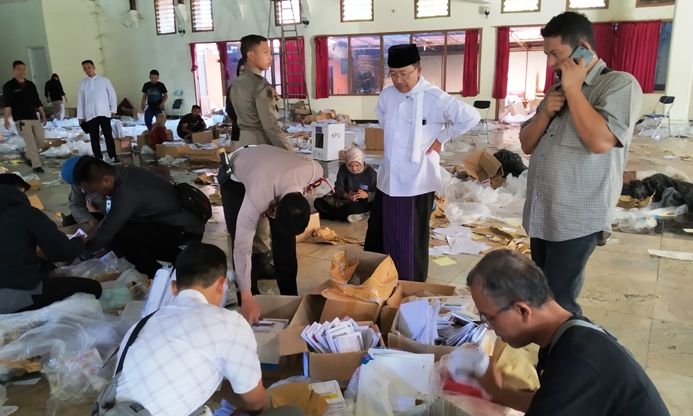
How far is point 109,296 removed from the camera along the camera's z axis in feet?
9.68

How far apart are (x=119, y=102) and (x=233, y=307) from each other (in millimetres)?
16879

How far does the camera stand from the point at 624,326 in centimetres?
262

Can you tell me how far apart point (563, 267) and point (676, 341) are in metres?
1.10

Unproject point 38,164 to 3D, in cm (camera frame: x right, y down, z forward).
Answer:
(-471, -66, 746)

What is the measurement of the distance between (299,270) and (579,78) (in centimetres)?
238

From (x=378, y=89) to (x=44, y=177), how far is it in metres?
9.59

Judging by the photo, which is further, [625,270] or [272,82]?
[272,82]

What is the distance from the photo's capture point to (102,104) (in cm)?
731

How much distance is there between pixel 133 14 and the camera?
16391 mm

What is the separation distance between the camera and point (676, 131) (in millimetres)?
10688

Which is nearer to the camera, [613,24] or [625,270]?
[625,270]

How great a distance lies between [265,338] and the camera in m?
2.23

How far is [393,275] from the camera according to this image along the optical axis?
8.27 ft

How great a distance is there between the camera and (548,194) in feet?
6.22

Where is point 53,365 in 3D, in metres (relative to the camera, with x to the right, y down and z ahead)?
(-1.31, 0.70, 2.18)

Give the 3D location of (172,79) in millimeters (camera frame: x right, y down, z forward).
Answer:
(-5930, -4374, 16609)

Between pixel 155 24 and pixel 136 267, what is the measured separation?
50.6 ft

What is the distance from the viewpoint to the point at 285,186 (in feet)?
7.48

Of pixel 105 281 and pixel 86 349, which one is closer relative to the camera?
pixel 86 349

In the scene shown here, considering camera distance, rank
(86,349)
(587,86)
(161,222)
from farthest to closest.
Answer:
(161,222) > (86,349) > (587,86)

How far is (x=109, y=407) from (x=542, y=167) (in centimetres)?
170

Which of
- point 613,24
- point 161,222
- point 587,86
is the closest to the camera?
point 587,86
